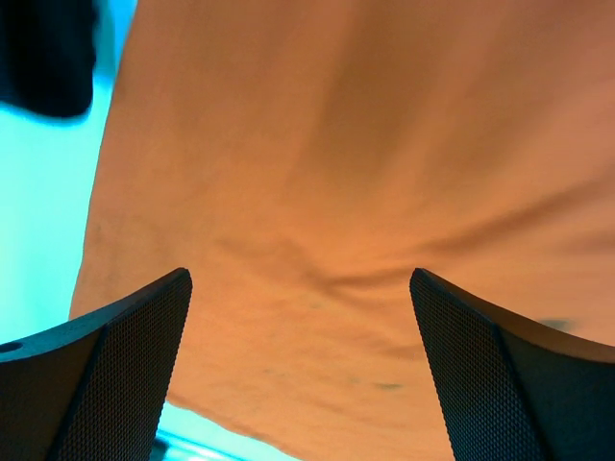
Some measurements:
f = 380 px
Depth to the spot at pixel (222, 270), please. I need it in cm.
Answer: About 23.9 centimetres.
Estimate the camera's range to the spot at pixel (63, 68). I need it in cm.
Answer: About 14.9 centimetres.
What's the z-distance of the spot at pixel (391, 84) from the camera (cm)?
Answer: About 16.4 centimetres.
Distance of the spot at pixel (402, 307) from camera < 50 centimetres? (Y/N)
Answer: Y.
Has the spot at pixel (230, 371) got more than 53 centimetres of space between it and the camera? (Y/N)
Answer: N.
